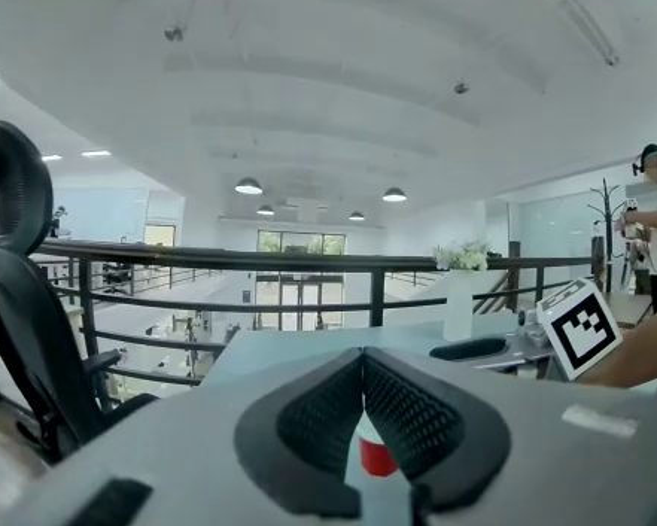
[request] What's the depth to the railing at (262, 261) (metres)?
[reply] Roughly 0.92 metres.
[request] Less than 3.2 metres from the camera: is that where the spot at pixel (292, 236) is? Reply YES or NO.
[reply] NO.
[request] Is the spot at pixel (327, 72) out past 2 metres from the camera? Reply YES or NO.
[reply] YES.
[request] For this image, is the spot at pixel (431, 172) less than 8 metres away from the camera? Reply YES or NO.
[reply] YES.
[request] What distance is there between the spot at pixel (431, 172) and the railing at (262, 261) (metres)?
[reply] Roughly 5.45 metres.
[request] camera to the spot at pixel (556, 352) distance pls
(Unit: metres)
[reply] Roughly 0.13 metres.
